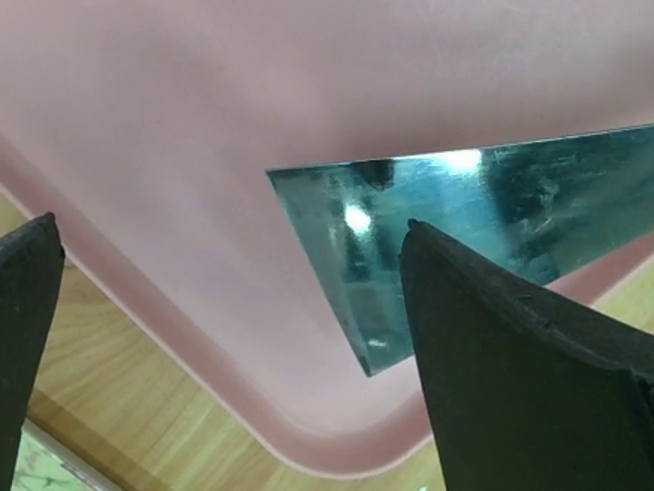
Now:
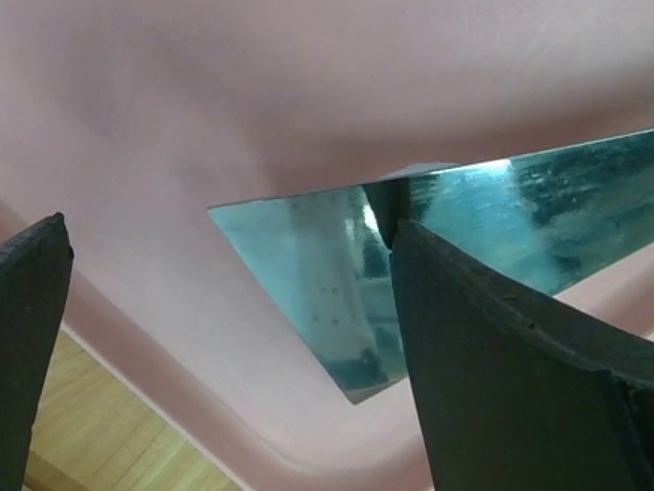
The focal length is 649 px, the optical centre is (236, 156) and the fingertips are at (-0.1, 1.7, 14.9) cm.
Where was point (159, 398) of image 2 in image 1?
[195, 370]
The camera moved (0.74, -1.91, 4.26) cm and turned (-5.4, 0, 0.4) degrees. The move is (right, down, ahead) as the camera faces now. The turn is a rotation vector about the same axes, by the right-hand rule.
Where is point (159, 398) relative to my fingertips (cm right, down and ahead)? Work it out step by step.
Match in image 1: (195, 370)
Lens distortion: small
Corrected for the turn = (195, 370) rotated by (5.4, 0, -0.4) degrees = (197, 304)
Parallax in y = 304 - 398 = -94 px
Pixels from centre = 304 - 156 = 148 px
Depth = (focal length * move down - pixels from centre * move ahead) / parallax = (649 * (-1.91) - 148 * 4.26) / (-94) = (-1239.59 - 630.48) / (-94) = -1870.07 / (-94) = 19.9 cm
Right of the camera = (x - centre x) * depth / focal length = (159 - 236) * 19.9 / 649 = -2.4 cm
Down from the camera = (y - centre y) * depth / focal length = (398 - 156) * 19.9 / 649 = 7.4 cm
From the fingertips = (right, down, depth) - fingertips = (-2.4, 7.4, 19.9) - (-0.1, 1.7, 14.9) = (-2.3, 5.7, 5.0) cm
Between the fingers? no
